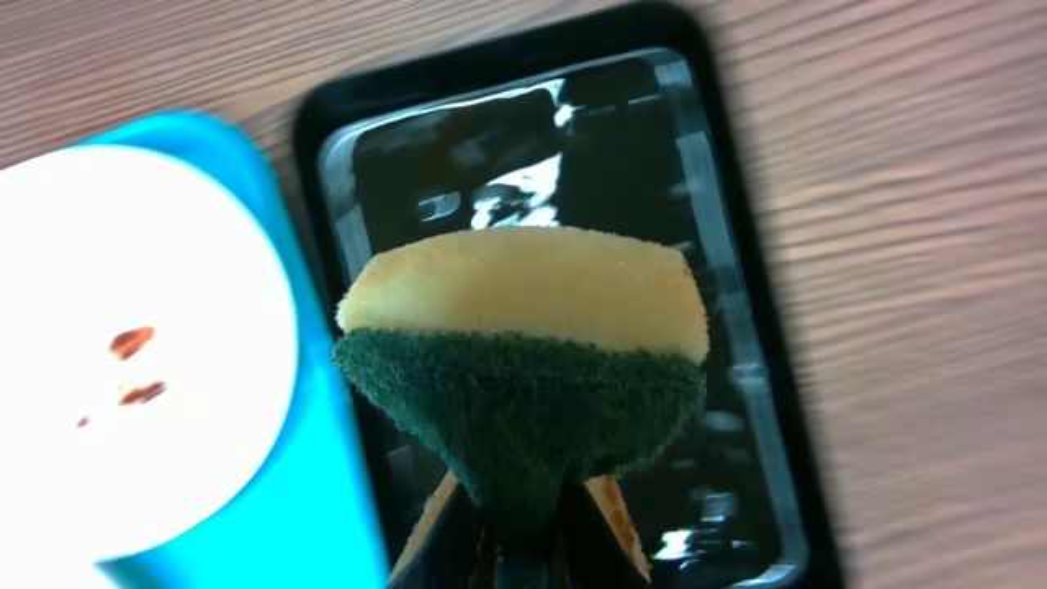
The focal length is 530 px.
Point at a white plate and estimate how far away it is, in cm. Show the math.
Position in the image: (136, 247)
Edge pixels: (148, 151), (148, 548)
Size in the image = 548 - 151 = 397 px
Real size ≈ 18.6 cm
Depth = focal length * real size / size in the image = 530 * 18.6 / 397 = 24.8 cm
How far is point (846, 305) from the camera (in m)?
0.249
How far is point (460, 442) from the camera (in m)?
0.066
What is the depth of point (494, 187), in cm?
25.2
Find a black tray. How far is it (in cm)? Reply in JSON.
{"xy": [553, 125], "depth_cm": 25.0}
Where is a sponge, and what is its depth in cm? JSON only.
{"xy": [521, 346], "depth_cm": 6.3}
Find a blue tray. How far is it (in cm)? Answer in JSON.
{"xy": [292, 537], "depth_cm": 26.0}
